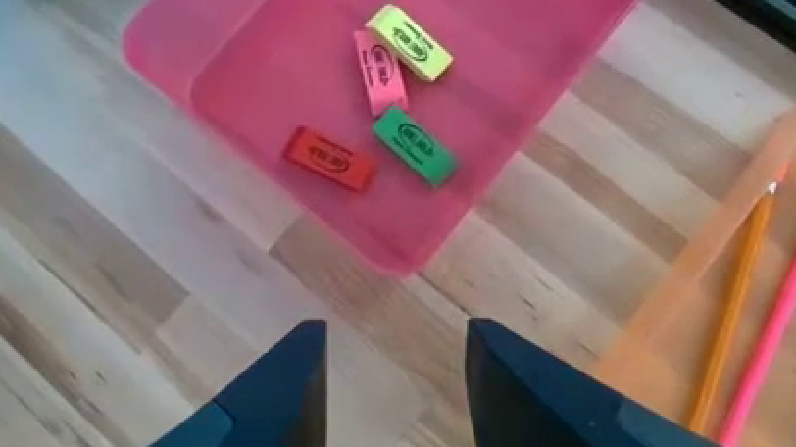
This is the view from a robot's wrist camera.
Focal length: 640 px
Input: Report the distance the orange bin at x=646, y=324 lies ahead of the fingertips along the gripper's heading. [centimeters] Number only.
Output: 20.1
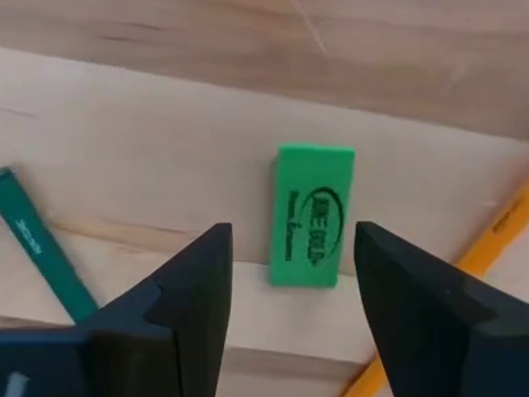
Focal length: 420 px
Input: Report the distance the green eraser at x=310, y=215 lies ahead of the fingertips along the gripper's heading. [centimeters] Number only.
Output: 0.8
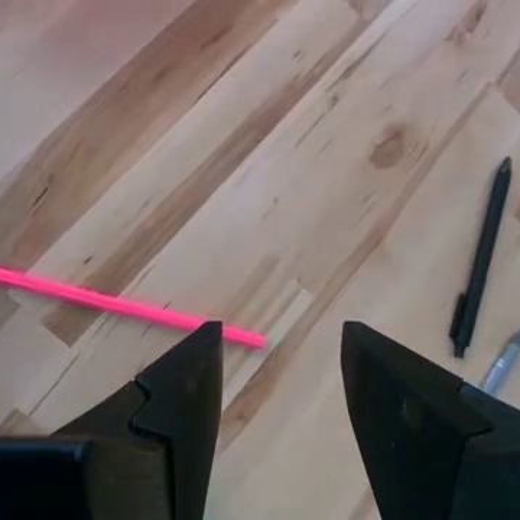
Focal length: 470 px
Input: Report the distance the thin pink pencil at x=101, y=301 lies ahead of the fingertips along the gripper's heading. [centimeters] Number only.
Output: 13.6
